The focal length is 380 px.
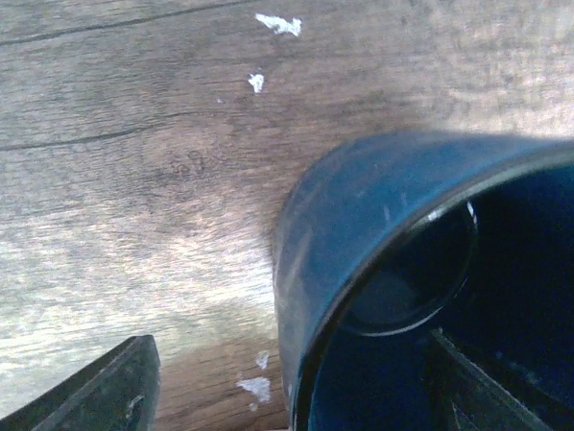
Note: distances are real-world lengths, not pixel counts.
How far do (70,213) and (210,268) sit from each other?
5.2 centimetres

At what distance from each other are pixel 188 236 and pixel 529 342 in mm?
118

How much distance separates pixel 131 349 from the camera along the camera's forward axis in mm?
81

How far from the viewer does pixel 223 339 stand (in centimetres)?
15.0

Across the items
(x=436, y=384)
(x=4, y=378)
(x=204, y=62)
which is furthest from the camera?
(x=4, y=378)

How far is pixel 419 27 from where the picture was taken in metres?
0.127

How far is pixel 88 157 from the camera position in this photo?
0.413ft

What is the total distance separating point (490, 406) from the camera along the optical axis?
6.4 cm

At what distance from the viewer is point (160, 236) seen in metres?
0.136

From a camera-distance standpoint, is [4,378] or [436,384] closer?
[436,384]

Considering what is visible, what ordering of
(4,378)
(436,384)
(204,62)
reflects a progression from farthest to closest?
1. (4,378)
2. (204,62)
3. (436,384)

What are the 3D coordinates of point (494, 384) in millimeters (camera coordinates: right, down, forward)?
(36, 29, 64)

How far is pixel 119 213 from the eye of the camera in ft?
0.433

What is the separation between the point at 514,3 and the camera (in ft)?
0.423

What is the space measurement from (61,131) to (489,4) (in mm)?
150

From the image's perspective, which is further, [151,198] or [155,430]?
[155,430]

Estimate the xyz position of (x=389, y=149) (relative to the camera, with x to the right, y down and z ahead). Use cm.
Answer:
(2.6, -1.7, 9.5)

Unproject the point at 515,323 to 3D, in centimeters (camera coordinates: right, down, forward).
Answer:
(7.5, 3.6, 12.2)

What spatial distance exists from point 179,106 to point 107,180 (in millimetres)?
36

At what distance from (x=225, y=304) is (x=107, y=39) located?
0.099 metres

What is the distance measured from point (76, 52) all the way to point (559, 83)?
16.8 centimetres

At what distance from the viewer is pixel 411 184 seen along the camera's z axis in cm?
6.3
